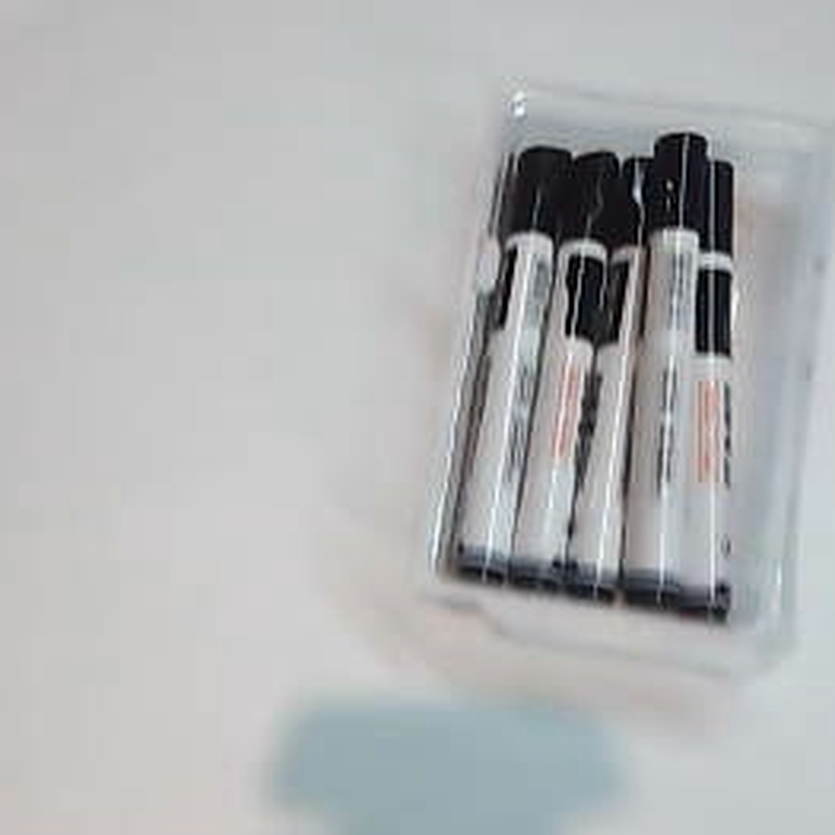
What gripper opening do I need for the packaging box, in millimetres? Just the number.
104

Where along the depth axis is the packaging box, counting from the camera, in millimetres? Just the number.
429

